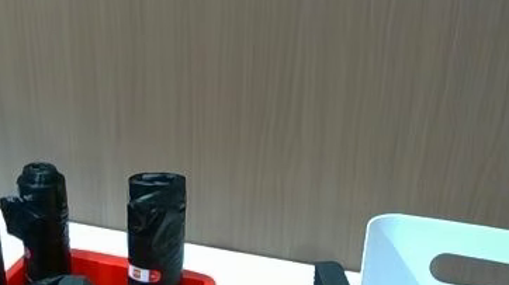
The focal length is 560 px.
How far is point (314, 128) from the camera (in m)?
0.57
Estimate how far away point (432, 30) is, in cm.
50.3
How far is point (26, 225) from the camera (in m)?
0.44
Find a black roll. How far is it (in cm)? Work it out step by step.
Location: (155, 209)
Endpoints: (130, 273), (180, 273)
Apparent span = 180 - 130 = 50 px
Actual span ≈ 4.0 cm
Distance = focal length * actual span / apparent span = 560 * 4.0 / 50 = 44.8 cm
